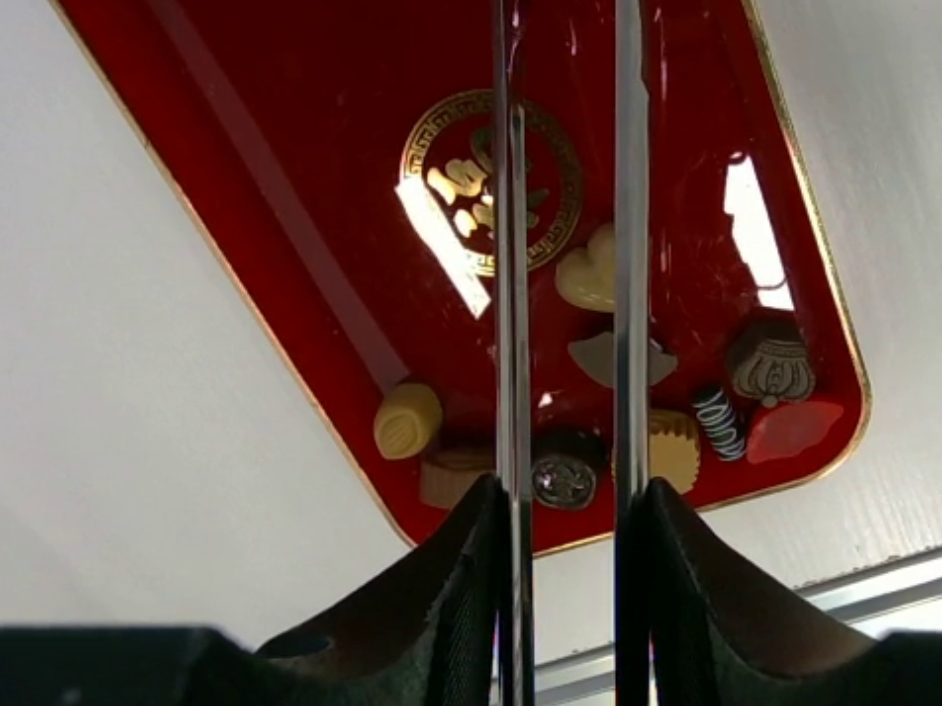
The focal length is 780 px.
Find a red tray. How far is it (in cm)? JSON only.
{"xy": [299, 70], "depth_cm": 22.2}
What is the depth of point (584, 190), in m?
0.23
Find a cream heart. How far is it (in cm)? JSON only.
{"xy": [584, 271], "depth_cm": 23.0}
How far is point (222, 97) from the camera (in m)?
0.23
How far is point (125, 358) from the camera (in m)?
0.28
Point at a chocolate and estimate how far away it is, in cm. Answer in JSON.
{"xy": [717, 416], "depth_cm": 25.0}
